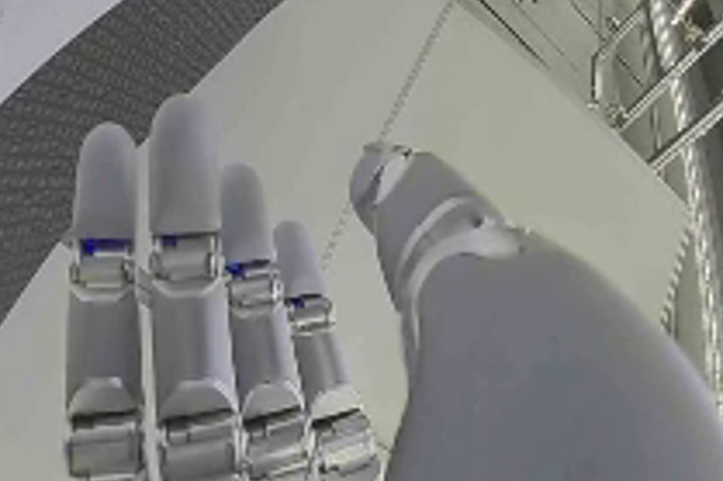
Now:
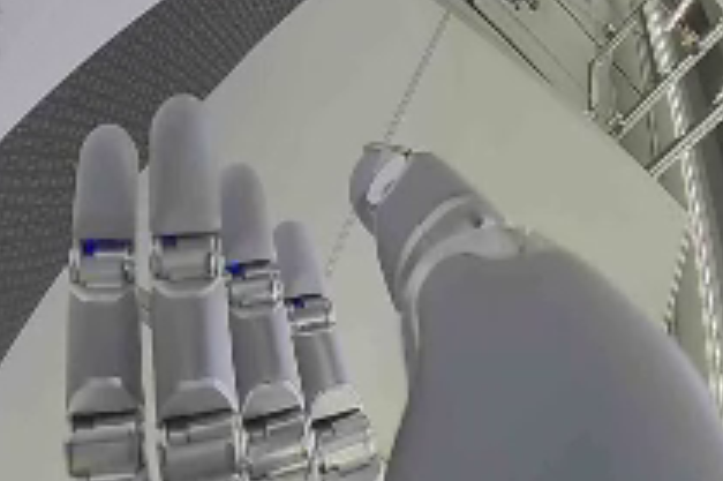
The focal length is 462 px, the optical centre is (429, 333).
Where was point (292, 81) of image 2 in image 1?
[294, 64]
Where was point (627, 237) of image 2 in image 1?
[628, 229]
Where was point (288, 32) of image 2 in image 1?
[291, 16]
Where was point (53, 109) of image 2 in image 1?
[54, 75]
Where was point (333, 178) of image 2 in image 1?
[334, 162]
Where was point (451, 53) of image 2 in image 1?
[454, 41]
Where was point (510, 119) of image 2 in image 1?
[511, 108]
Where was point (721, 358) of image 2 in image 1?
[720, 356]
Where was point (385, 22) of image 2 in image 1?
[388, 8]
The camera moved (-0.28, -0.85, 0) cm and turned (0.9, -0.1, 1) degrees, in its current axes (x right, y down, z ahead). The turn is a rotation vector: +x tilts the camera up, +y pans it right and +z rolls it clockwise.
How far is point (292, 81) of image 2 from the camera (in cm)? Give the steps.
Same point in image 1: (294, 64)
Lens distortion: too large to triangulate
Depth ~ 94.7 cm
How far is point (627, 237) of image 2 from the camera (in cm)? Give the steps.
Same point in image 1: (628, 229)
Lens distortion: too large to triangulate
Depth ~ 126.8 cm
